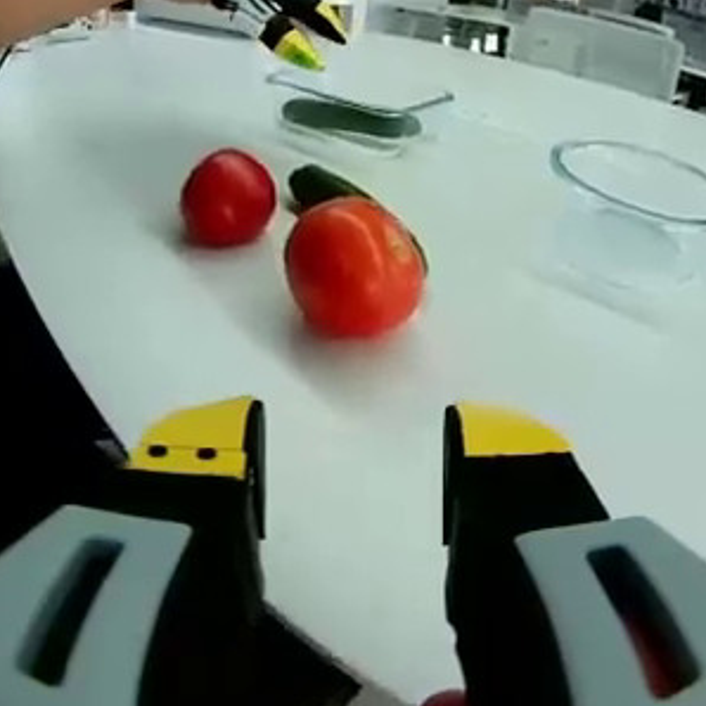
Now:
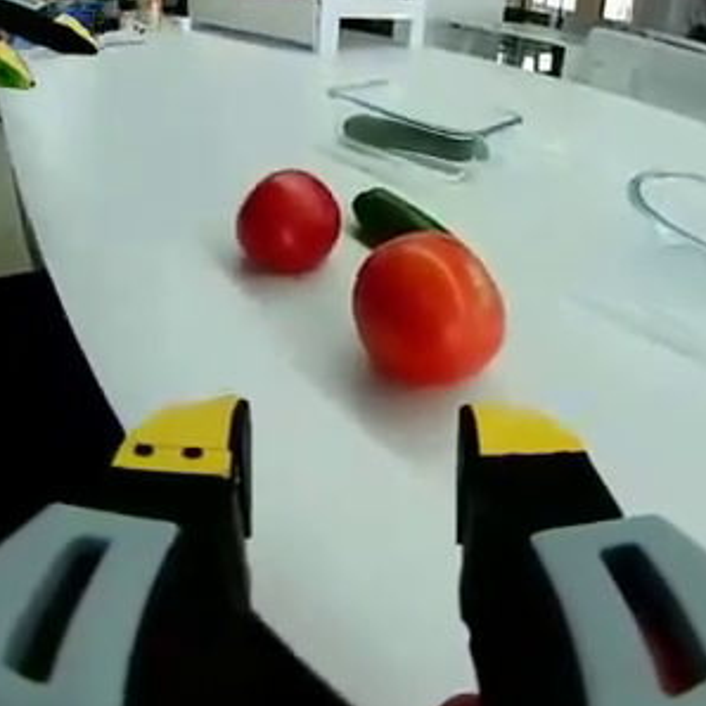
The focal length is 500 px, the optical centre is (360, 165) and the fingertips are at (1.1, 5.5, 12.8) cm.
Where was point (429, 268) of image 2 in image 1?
[349, 229]
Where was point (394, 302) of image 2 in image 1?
[319, 262]
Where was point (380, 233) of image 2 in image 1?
[309, 202]
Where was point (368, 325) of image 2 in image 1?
[298, 286]
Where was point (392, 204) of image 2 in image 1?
[325, 179]
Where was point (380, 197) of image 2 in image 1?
[314, 173]
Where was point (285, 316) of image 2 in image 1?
[226, 284]
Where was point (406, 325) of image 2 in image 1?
[330, 283]
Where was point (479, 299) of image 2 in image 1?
[396, 256]
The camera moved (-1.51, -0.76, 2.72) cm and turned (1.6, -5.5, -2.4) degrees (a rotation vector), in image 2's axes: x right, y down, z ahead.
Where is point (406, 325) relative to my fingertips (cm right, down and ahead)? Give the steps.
Match in image 1: (330, 283)
Lens distortion: too large to triangulate
Depth ≈ 21.4 cm
Right of the camera ≈ 2.0 cm
Down from the camera ≈ 7.2 cm
From the fingertips = (right, down, depth) - fingertips = (2.0, 7.2, 21.4) - (1.1, 5.5, 12.8) = (0.9, 1.7, 8.6) cm
Between the fingers? no
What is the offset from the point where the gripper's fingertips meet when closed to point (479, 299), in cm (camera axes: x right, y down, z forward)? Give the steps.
Match in image 1: (396, 256)
Lens distortion: too large to triangulate
Depth ≈ 22.2 cm
Right of the camera ≈ 5.5 cm
Down from the camera ≈ 6.3 cm
From the fingertips = (right, down, depth) - fingertips = (5.5, 6.3, 22.2) - (1.1, 5.5, 12.8) = (4.4, 0.8, 9.4) cm
Between the fingers? no
